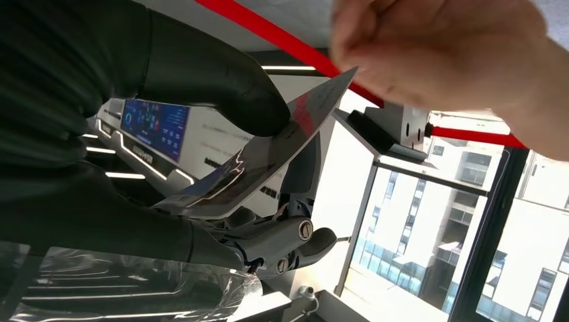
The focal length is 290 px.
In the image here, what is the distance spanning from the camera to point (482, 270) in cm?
285.0

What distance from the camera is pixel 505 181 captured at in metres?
2.830

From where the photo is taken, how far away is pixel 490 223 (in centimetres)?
284.2

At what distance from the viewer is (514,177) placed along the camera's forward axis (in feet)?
9.196

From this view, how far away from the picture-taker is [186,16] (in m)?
3.303

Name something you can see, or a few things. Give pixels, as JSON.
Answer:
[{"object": "glossy card", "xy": [269, 157]}]

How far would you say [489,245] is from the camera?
9.290ft

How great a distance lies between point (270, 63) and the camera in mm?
3928
